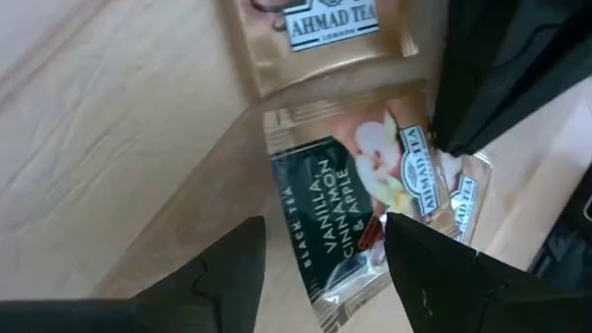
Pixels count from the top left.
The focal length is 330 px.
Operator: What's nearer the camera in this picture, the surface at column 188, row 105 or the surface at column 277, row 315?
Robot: the surface at column 188, row 105
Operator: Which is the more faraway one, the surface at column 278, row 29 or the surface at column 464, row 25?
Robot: the surface at column 464, row 25
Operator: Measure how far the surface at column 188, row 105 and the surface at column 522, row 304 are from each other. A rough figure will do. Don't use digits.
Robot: eight centimetres
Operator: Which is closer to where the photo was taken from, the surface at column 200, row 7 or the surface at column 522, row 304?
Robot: the surface at column 522, row 304
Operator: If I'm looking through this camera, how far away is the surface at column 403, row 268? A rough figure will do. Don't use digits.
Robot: nine centimetres
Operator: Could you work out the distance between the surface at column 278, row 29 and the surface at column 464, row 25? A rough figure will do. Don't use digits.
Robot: seven centimetres
